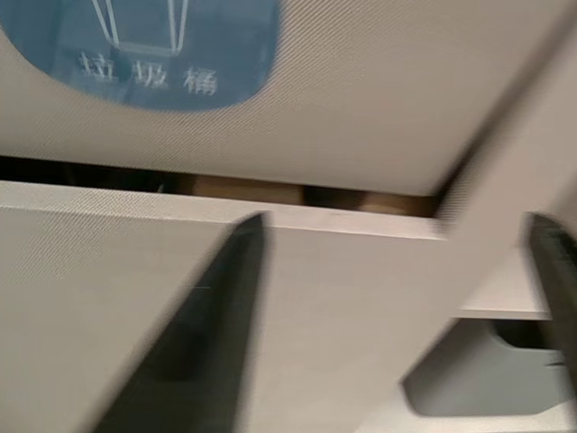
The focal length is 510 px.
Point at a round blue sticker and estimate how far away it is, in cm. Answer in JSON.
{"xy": [127, 30], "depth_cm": 18.5}
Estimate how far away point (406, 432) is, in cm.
76.1
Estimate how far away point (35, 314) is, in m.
0.317
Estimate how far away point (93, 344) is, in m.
0.358
